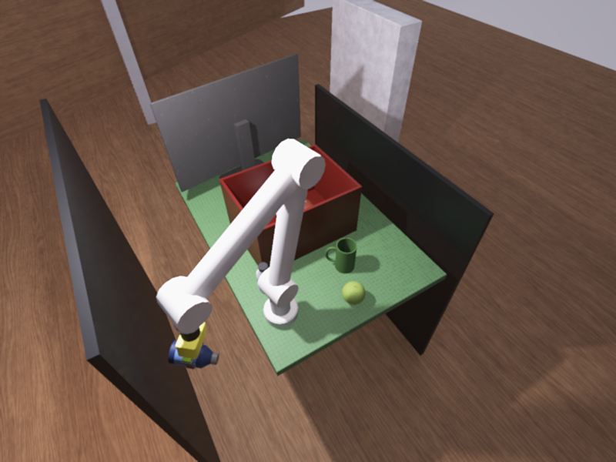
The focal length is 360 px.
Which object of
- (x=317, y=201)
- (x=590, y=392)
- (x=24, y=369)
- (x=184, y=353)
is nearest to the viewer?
(x=184, y=353)

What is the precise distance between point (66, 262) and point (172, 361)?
1.758 metres

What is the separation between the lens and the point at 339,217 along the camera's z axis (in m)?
1.289

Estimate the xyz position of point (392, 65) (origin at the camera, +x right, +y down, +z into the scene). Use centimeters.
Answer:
(44.6, -87.9, 193.0)

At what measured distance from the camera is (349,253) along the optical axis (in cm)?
118.8

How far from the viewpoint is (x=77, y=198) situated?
96.8 centimetres

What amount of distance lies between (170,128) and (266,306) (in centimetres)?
69.3

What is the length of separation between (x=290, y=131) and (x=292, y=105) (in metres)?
0.121

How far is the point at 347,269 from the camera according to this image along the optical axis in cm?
124.9

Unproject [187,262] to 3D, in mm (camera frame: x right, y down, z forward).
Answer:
(-738, 191, 2231)

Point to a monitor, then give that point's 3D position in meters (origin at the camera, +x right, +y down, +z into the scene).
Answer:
(230, 121), at (-0.298, -0.422, 1.403)

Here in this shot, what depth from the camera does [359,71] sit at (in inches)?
86.37

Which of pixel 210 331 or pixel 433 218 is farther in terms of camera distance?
pixel 210 331

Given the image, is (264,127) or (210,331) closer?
(264,127)

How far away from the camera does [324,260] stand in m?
1.308

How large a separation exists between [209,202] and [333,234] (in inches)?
21.92

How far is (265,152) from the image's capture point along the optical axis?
1.611m

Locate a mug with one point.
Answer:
(344, 259)

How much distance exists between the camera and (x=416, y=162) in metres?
1.283
